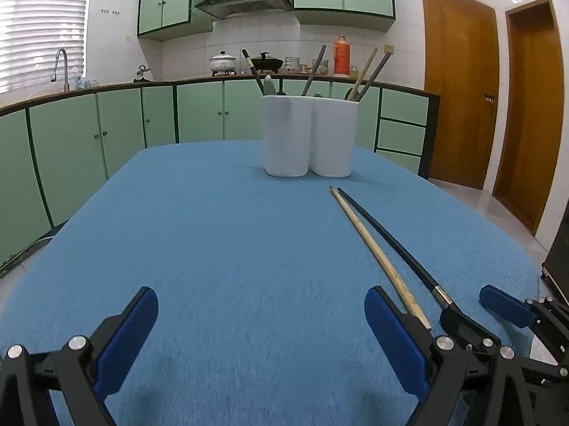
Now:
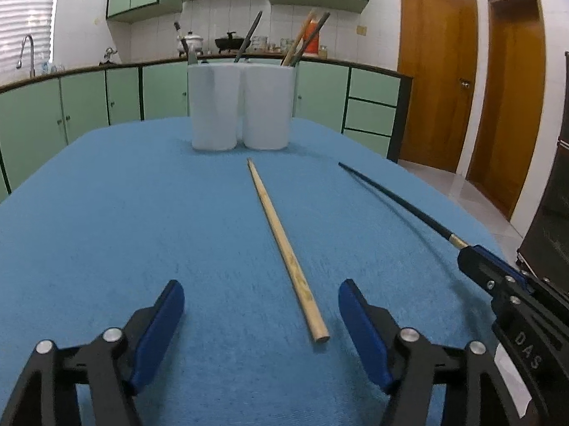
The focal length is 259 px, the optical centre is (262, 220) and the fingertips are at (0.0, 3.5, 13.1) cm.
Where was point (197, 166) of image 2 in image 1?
[272, 192]
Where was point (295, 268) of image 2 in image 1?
[399, 281]
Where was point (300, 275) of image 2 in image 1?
[404, 286]
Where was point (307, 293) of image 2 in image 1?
[414, 299]
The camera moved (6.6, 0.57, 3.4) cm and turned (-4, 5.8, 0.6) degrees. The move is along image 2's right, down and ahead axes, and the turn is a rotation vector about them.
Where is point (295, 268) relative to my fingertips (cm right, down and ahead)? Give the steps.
In image 1: (399, 281)
Lens distortion: too large to triangulate
Depth ≈ 14.9 cm
Right of the camera = (x - centre x) * depth / focal length = (295 - 262) * 14.9 / 259 = 1.9 cm
Down from the camera = (y - centre y) * depth / focal length = (268 - 220) * 14.9 / 259 = 2.8 cm
Offset = (right, down, depth) - fingertips = (1.9, 2.8, 14.9) - (0.0, 3.5, 13.1) = (1.9, -0.7, 1.8) cm
Is that point where the fingertips would close? no
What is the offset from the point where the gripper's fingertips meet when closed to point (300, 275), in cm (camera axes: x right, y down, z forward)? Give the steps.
In image 1: (404, 286)
Lens distortion: too large to triangulate
Depth ≈ 14.3 cm
Right of the camera = (x - centre x) * depth / focal length = (300 - 262) * 14.3 / 259 = 2.1 cm
Down from the camera = (y - centre y) * depth / focal length = (275 - 220) * 14.3 / 259 = 3.0 cm
Offset = (right, down, depth) - fingertips = (2.1, 3.0, 14.3) - (0.0, 3.5, 13.1) = (2.1, -0.5, 1.2) cm
Is that point where the fingertips would close? maybe
